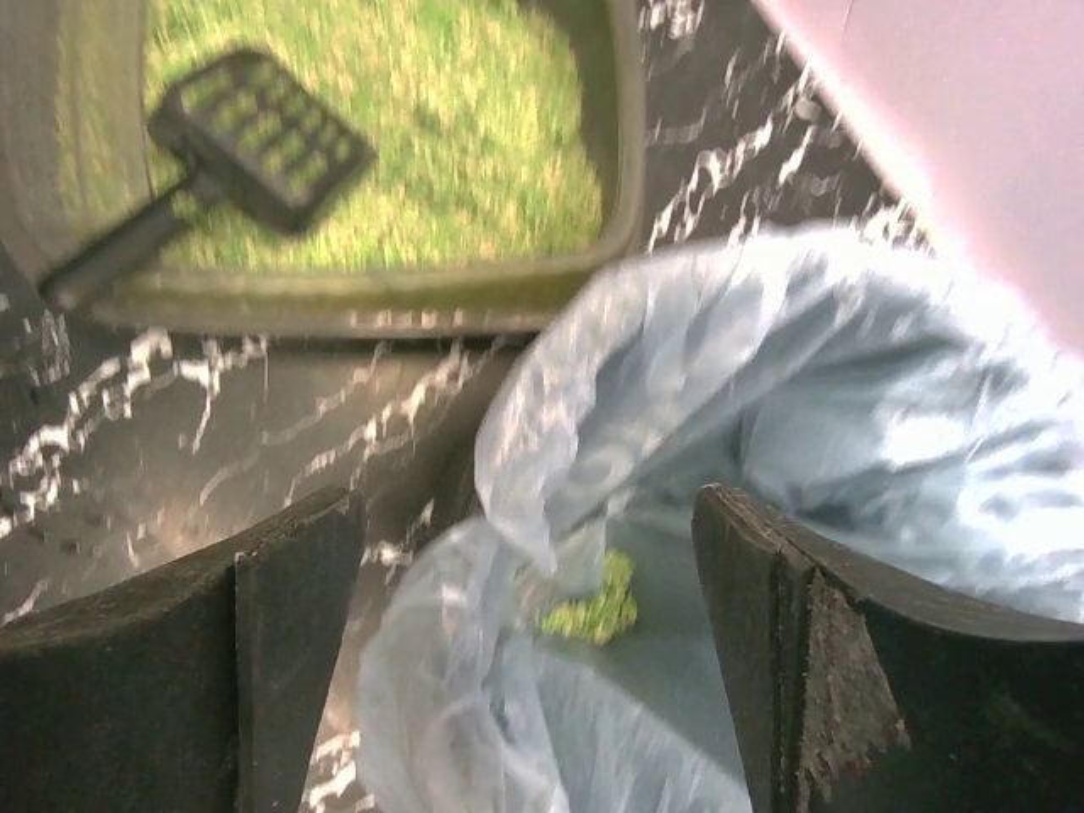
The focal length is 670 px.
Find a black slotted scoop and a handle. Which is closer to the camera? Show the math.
Black slotted scoop: at (258, 143), depth ~ 35.8 cm
Handle: at (126, 246), depth ~ 31.3 cm
Depths: 31.3 < 35.8
Closer: handle
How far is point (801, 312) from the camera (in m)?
0.224
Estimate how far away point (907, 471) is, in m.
0.236
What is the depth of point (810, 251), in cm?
21.1
